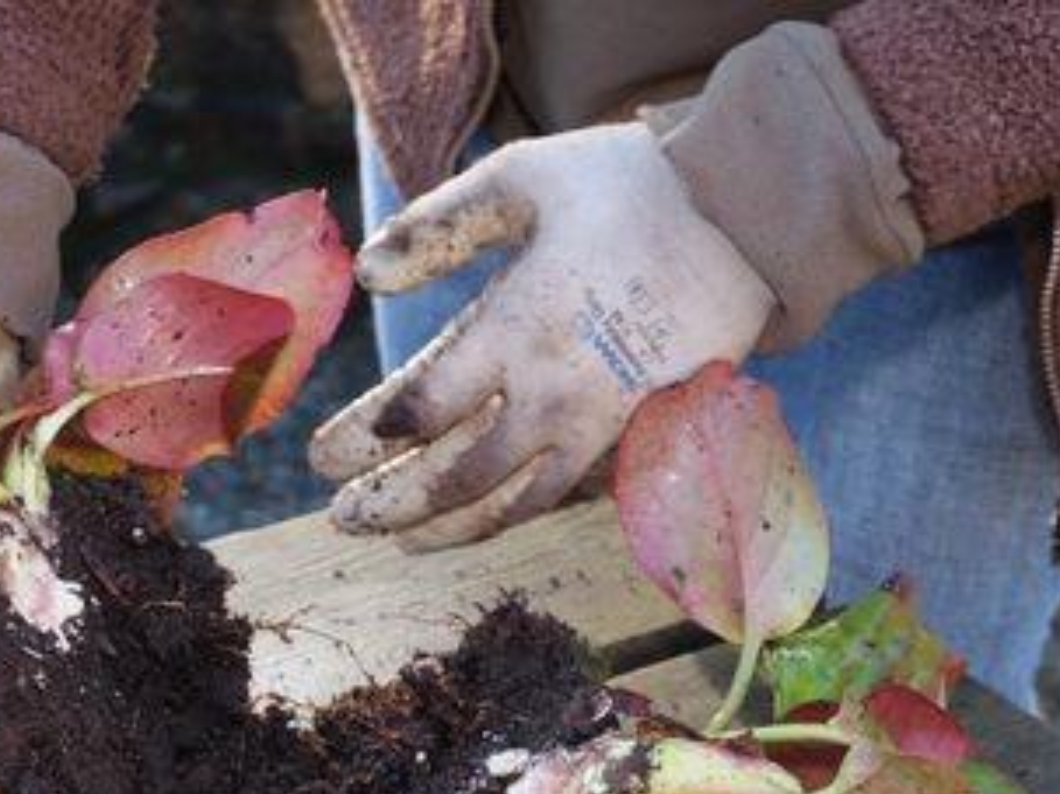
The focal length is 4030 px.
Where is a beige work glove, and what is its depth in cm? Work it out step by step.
Pixel: (536, 334)
Edge pixels: (355, 529), (680, 180)
Size in pixels = sqrt((680 - 355)^2 + (529 - 180)^2) = 477 px
Real size: about 14.6 cm
Distance from the camera = focal length * real size / size in pixels = 4030 * 14.6 / 477 = 123.4 cm
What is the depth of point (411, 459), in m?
1.24
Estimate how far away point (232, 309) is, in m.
1.11
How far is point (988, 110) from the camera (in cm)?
121.7
